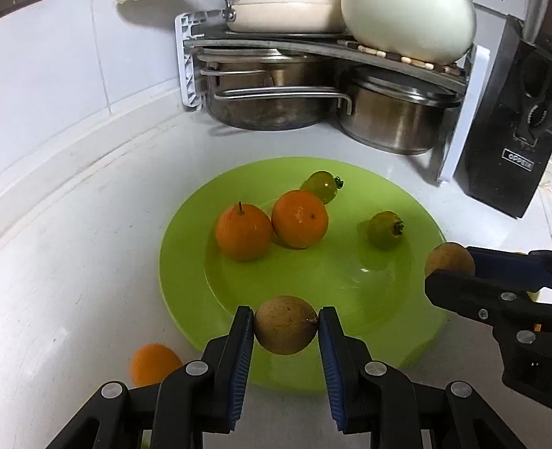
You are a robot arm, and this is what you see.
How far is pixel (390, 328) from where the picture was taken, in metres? Depth: 0.16 metres.
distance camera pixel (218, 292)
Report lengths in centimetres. Pixel (218, 292) sits about 19 centimetres away.
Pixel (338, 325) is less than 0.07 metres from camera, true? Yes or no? no
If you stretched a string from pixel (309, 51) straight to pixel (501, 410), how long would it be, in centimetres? It's about 37 centimetres.
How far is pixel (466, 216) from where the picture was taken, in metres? 0.26 metres.
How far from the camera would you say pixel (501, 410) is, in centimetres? The depth is 12 centimetres.
